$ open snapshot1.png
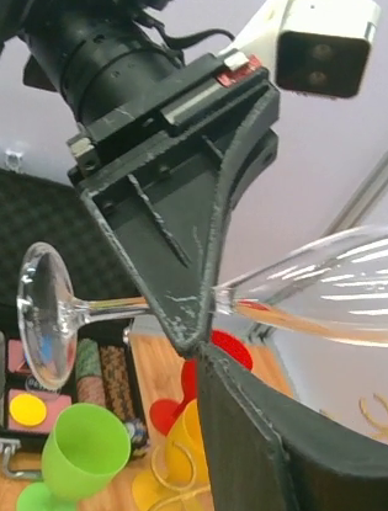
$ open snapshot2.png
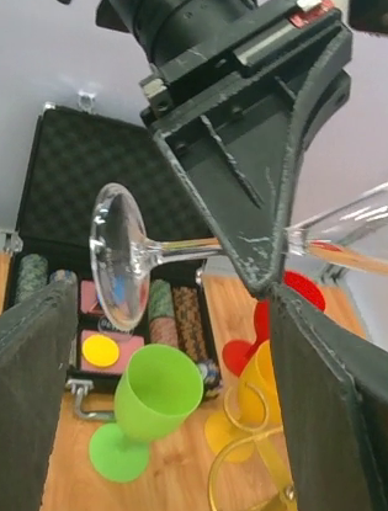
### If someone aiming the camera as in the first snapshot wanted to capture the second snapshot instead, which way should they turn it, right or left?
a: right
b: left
b

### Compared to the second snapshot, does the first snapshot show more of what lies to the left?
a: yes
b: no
b

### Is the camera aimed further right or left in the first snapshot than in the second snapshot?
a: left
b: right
b

